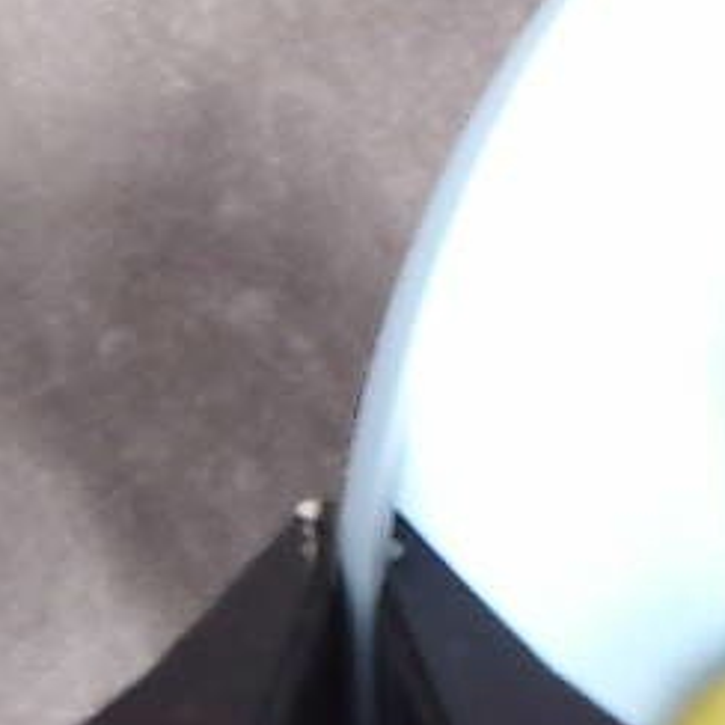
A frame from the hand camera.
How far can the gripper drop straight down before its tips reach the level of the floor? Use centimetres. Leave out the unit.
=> 12.3
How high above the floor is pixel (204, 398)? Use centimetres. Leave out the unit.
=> 0.0
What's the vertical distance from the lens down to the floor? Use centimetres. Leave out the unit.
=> 25.1
